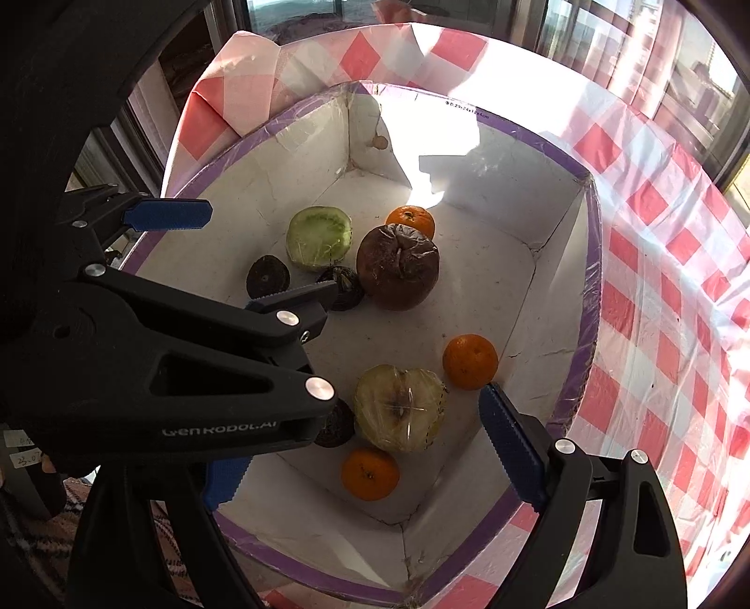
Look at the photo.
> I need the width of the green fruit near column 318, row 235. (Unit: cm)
5.7
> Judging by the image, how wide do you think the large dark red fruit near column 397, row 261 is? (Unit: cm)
6.1
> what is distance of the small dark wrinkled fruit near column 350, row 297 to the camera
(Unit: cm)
23.2
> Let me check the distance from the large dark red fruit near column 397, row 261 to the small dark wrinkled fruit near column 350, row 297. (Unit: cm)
5.3
